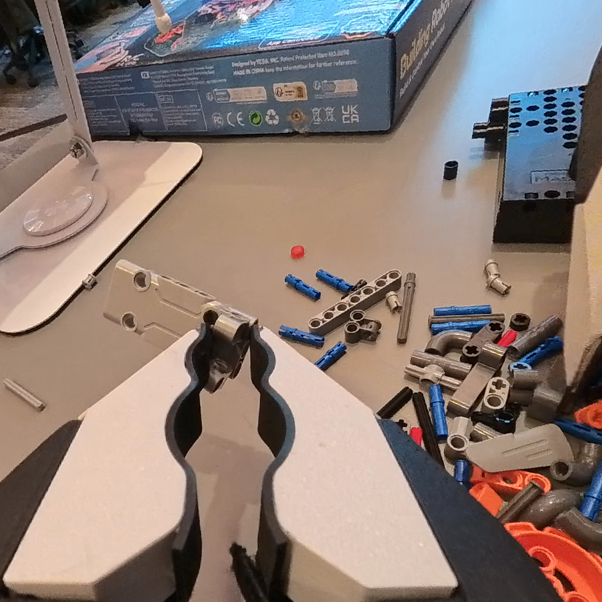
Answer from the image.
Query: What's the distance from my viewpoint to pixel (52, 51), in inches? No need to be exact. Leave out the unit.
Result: 13
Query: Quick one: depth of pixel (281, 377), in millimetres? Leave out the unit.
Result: 107
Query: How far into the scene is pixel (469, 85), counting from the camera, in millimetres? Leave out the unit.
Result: 382
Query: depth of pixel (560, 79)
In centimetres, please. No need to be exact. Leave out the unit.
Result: 36
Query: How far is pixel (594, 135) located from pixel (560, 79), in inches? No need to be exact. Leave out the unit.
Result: 9
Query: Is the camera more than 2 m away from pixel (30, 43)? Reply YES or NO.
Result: YES
